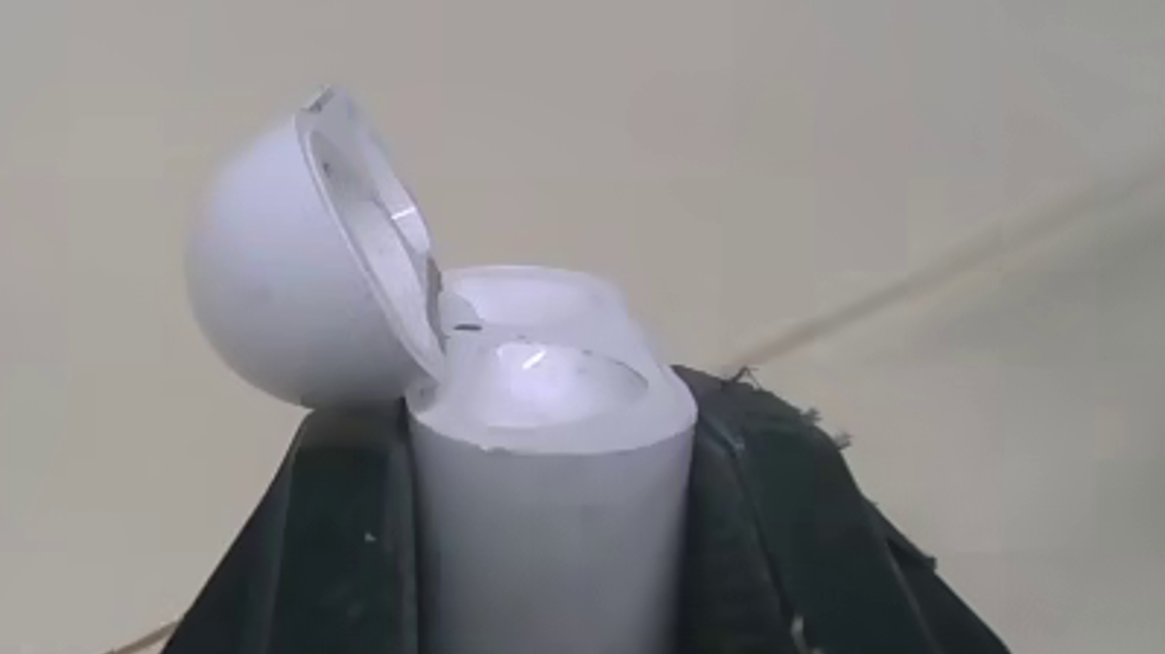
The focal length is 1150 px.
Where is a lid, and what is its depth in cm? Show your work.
Location: (313, 281)
Opposite edges: (243, 151), (383, 397)
Size in the image = √((383 − 243)² + (397 − 151)²) = 283 px
Real size ≈ 2.0 cm
Depth = focal length × real size ÷ size in the image = 1150 × 2.0 ÷ 283 = 8.1 cm
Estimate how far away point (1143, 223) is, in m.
0.35
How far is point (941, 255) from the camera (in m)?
0.33
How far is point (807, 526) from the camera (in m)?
0.07
